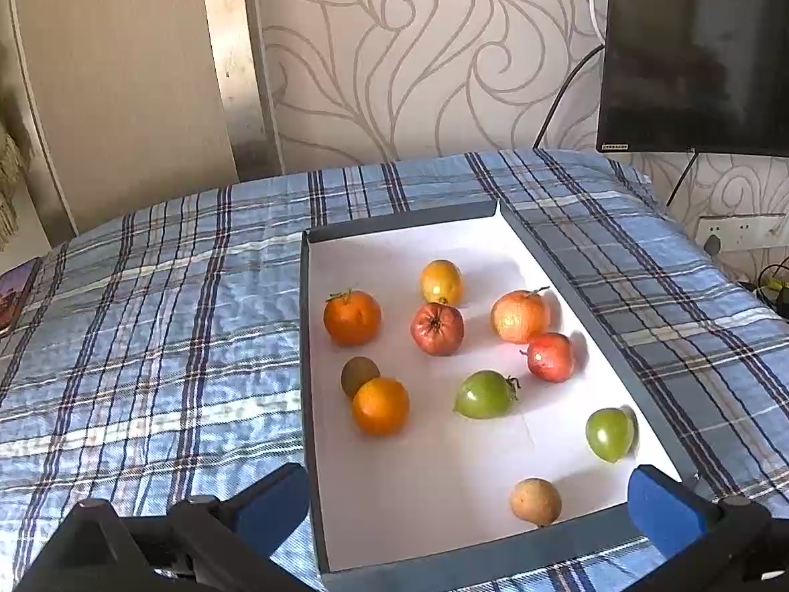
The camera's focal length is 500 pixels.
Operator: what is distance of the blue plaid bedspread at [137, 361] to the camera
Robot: 13.2 inches
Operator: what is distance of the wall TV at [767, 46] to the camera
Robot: 22.5 inches
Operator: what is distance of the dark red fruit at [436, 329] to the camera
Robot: 11.9 inches
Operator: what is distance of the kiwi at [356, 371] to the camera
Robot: 11.4 inches
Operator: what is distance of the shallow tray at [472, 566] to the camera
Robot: 7.7 inches
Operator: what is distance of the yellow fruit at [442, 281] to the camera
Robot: 13.7 inches
